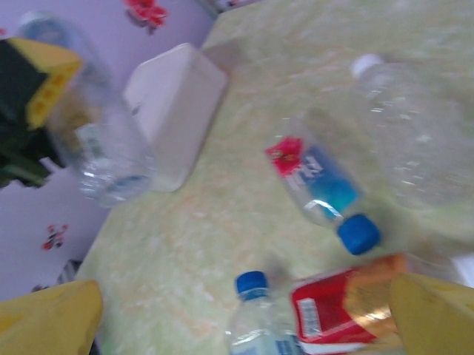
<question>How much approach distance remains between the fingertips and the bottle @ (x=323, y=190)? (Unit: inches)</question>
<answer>6.4 inches</answer>
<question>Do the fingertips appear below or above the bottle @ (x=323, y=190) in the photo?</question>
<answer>below</answer>
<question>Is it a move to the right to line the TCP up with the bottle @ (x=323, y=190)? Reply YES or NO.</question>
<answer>YES</answer>
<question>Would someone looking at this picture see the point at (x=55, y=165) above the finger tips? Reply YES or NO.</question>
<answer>YES</answer>
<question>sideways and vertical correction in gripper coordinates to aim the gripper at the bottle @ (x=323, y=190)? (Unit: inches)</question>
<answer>2.9 inches to the right; 1.9 inches down</answer>
